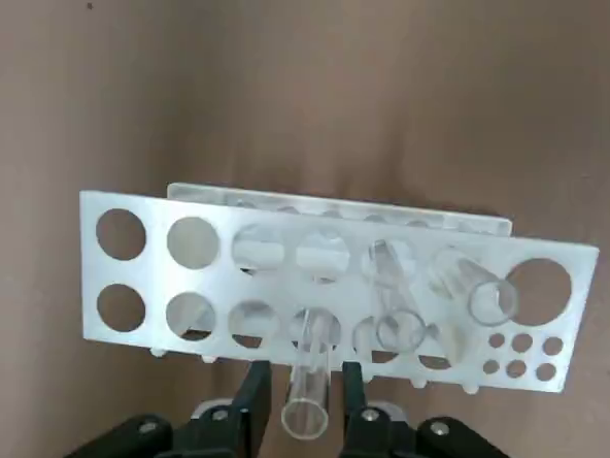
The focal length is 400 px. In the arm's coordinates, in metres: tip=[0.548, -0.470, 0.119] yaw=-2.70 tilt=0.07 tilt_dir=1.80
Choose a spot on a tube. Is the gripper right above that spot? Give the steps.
Tube: at (310, 384)
Where the gripper would land: (307, 382)
Gap right in the image ≈ 0.003 m
Gap up in the image ≈ 0.009 m
Image right, in the arm's axes = (cos(yaw), sin(yaw)) = (cos(-2.70), sin(-2.70)) = (-0.904, -0.427)
Image up, in the arm's axes = (-sin(yaw), cos(yaw)) = (0.427, -0.904)
Move = gap right × image right + gap up × image up = 0.003 × (-0.904, -0.427) + 0.009 × (0.427, -0.904) = (0.001, -0.009) m
Target = tip + move = (0.548, -0.470) + (0.001, -0.009) = (0.549, -0.479) m
Distance to move = √(0.001² + (-0.009)²) = 0.009 m
Lined up (within 0.02 m)? 0.009 < 0.02, so yes
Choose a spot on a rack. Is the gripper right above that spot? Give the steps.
Rack: at (337, 290)
Where the gripper would land: (307, 382)
Gap right in the image ≈ 0.011 m
Gap up in the image ≈ 0.031 m
Image right, in the arm's axes = (cos(yaw), sin(yaw)) = (cos(-2.70), sin(-2.70)) = (-0.904, -0.427)
Image up, in the arm's axes = (-sin(yaw), cos(yaw)) = (0.427, -0.904)
Move = gap right × image right + gap up × image up = 0.011 × (-0.904, -0.427) + 0.031 × (0.427, -0.904) = (0.003, -0.033) m
Target = tip + move = (0.548, -0.470) + (0.003, -0.033) = (0.551, -0.503) m
Distance to move = √(0.003² + (-0.033)²) = 0.033 m
Lined up (within 0.02 m)? 0.033 ≥ 0.02, so no
